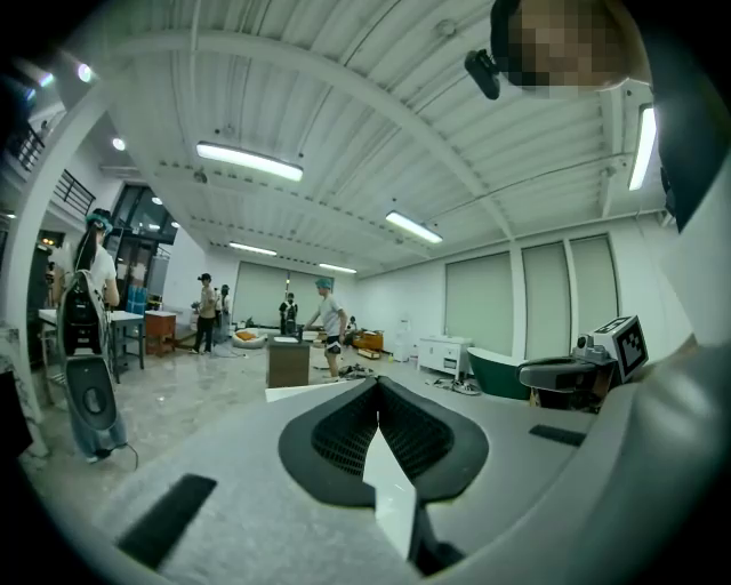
Seen from the camera, the point at (306, 357) lies at a depth of 1.93 m.
The distance between the lens and the point at (370, 282) is 6.20 m.
The distance between the lens and the point at (531, 318) is 2.44 m.
The estimated depth of the point at (350, 377) from the camera is 2.78 m.
